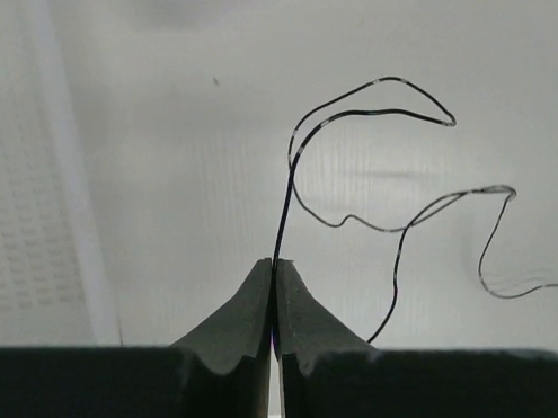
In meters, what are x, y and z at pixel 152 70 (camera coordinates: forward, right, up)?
(0.332, -0.098, 0.105)

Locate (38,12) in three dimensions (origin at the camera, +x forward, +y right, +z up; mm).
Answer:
(320, -178, 144)

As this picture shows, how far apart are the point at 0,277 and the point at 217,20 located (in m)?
0.26

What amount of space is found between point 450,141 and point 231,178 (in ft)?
0.58

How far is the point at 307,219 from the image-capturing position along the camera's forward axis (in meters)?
0.35

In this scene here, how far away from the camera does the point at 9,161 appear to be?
32.8cm

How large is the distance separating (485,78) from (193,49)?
0.23 meters

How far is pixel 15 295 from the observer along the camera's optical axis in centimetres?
33.9

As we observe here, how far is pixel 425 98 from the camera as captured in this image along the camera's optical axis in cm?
34.6

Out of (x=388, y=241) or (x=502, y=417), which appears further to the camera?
(x=388, y=241)

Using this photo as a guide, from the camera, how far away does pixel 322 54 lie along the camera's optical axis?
33.8 cm

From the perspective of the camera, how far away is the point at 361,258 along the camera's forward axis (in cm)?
35.6

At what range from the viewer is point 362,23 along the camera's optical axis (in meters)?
0.34

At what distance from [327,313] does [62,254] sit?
30.5cm

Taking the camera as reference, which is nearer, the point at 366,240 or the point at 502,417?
the point at 502,417

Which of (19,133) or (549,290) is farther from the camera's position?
(549,290)

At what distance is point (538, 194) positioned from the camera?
35.7cm
